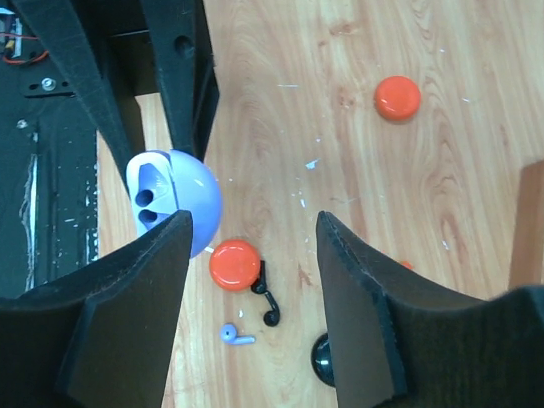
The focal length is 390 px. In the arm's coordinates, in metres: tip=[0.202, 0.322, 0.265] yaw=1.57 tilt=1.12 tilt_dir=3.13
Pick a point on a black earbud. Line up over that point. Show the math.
Black earbud: pixel (271, 318)
Going straight down, the gripper lands at: (253, 251)
Gap right in the image ≈ 0.018 m
Gap up in the image ≈ -0.062 m
Image right, in the arm's axes = (cos(yaw), sin(yaw)) = (cos(1.57), sin(1.57)) = (0.001, 1.000)
Image up, in the arm's axes = (-sin(yaw), cos(yaw)) = (-1.000, 0.001)
Move = gap right * image right + gap up * image up = 0.018 * (0.001, 1.000) + (-0.062) * (-1.000, 0.001) = (0.062, 0.018) m
Goal = tip + move = (0.202, 0.322) + (0.062, 0.018) = (0.264, 0.340) m
Length of the move = sqrt(0.062^2 + 0.018^2) = 0.065 m
Lined up before moving (within 0.02 m)? 0.065 >= 0.02, so no
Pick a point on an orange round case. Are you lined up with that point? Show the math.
Orange round case: pixel (235, 264)
Going straight down, the gripper lands at: (253, 251)
Gap right in the image ≈ -0.017 m
Gap up in the image ≈ -0.012 m
Image right, in the arm's axes = (cos(yaw), sin(yaw)) = (cos(1.57), sin(1.57)) = (0.001, 1.000)
Image up, in the arm's axes = (-sin(yaw), cos(yaw)) = (-1.000, 0.001)
Move = gap right * image right + gap up * image up = -0.017 * (0.001, 1.000) + (-0.012) * (-1.000, 0.001) = (0.012, -0.017) m
Goal = tip + move = (0.202, 0.322) + (0.012, -0.017) = (0.214, 0.305) m
Length of the move = sqrt(0.012^2 + (-0.017)^2) = 0.021 m
Lined up (within 0.02 m)? 0.021 >= 0.02, so no
